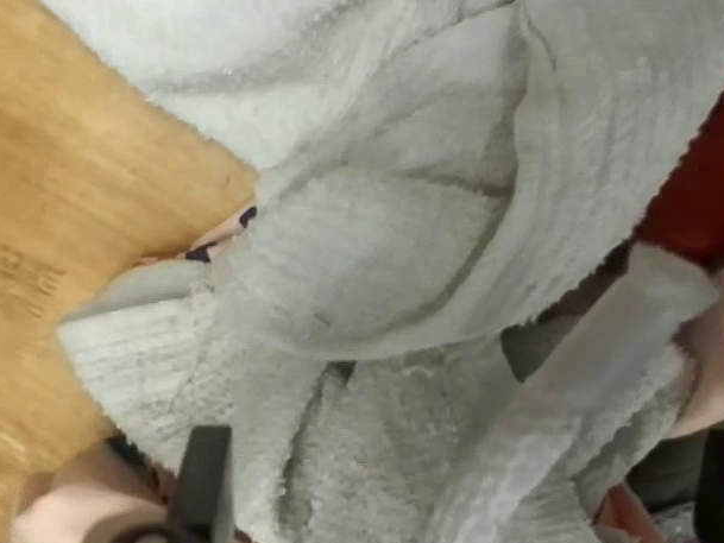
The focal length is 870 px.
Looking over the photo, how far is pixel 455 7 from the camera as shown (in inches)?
10.75

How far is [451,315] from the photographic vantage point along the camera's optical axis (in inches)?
8.71

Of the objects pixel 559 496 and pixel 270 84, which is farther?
pixel 270 84

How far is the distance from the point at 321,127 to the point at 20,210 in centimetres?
11.4

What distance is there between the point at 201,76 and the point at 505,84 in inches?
3.72

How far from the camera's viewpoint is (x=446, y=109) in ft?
0.84

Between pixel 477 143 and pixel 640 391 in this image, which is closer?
pixel 640 391

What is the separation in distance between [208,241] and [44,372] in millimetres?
86

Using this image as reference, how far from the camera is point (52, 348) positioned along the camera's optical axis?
0.32m

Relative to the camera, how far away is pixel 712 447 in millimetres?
158

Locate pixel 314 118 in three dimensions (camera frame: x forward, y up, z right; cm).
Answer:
(28.8, 5.0, -1.6)

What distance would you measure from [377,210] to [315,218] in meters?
0.02

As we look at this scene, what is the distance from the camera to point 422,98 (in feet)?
0.88

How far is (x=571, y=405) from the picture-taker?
0.19 m

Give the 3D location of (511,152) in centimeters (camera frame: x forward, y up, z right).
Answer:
(24.5, 3.2, 4.1)

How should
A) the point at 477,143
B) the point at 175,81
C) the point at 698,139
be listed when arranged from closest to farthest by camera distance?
the point at 698,139 < the point at 477,143 < the point at 175,81

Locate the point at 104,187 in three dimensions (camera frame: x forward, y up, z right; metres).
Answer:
(0.306, 0.030, -0.091)

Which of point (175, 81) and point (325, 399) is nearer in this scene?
point (325, 399)

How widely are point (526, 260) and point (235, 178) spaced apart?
0.12 meters

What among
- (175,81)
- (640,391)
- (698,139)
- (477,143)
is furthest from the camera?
(175,81)

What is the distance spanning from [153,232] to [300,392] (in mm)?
104

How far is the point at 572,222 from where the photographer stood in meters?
0.22

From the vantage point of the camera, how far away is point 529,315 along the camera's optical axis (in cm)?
22.1
